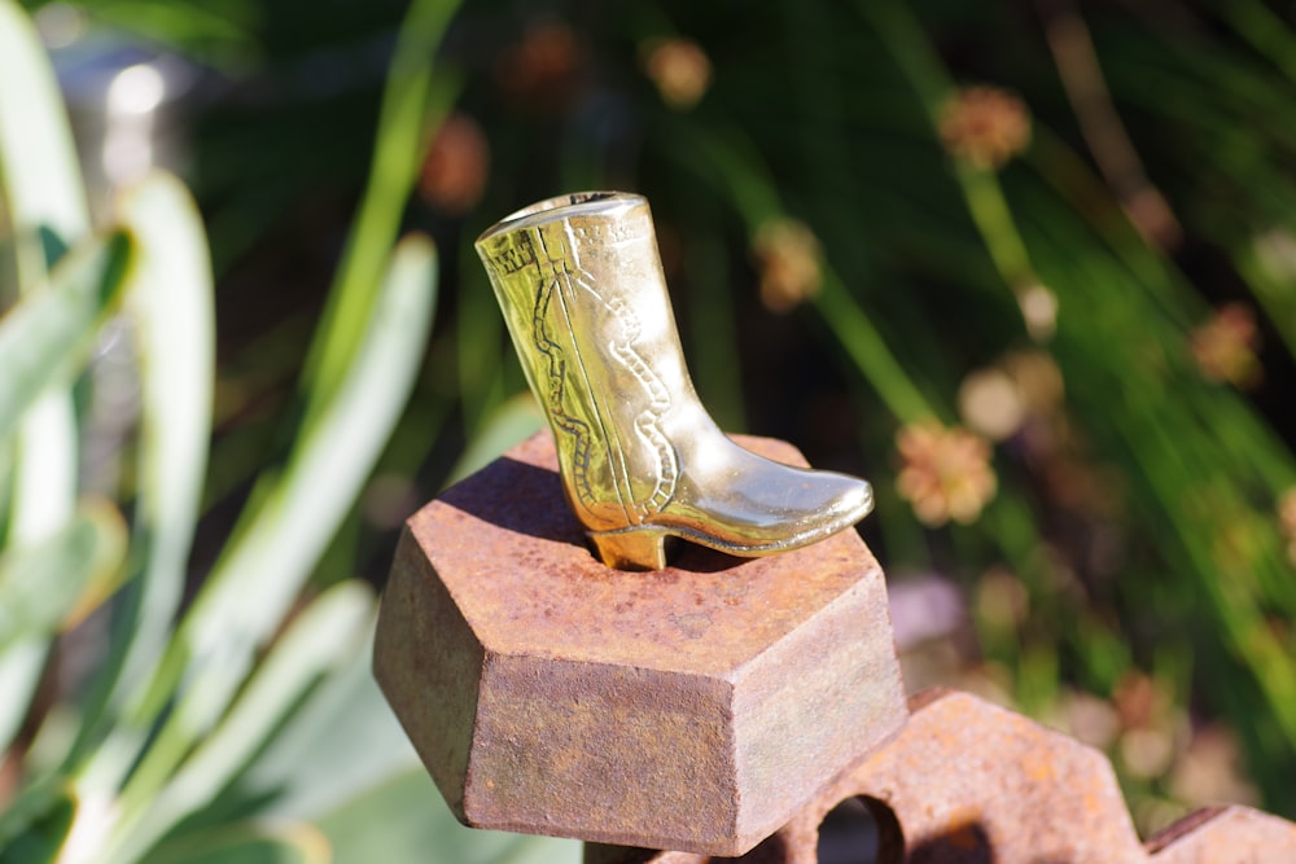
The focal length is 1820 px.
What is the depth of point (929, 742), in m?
0.188
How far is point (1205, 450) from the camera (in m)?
0.375
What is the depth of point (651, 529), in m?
0.180
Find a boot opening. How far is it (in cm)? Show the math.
Position in the image: (565, 204)
Endpoints: (484, 235), (640, 196)
Span in the image = √((640 - 484)² + (235 - 196)²) = 161 px
True span ≈ 1.6 cm
Depth = focal length · true span / span in the image = 1820 · 1.6 / 161 = 18.1 cm
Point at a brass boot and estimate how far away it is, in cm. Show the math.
Position in the image: (640, 394)
Endpoints: (512, 215), (749, 553)
Span in the image = √((749 - 512)² + (553 - 215)²) = 413 px
True span ≈ 4.0 cm
Depth = focal length · true span / span in the image = 1820 · 4.0 / 413 = 17.6 cm
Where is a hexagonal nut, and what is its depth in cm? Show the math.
Position in the image: (627, 670)
Endpoints: (379, 627), (903, 716)
Span in the image = √((903 - 379)² + (716 - 627)²) = 532 px
True span ≈ 5.0 cm
Depth = focal length · true span / span in the image = 1820 · 5.0 / 532 = 17.1 cm
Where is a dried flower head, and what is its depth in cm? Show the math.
Position in the image: (944, 472)
Endpoints: (909, 425), (977, 516)
Span in the image = √((977 - 909)² + (516 - 425)²) = 114 px
True span ≈ 1.9 cm
Depth = focal length · true span / span in the image = 1820 · 1.9 / 114 = 30.3 cm
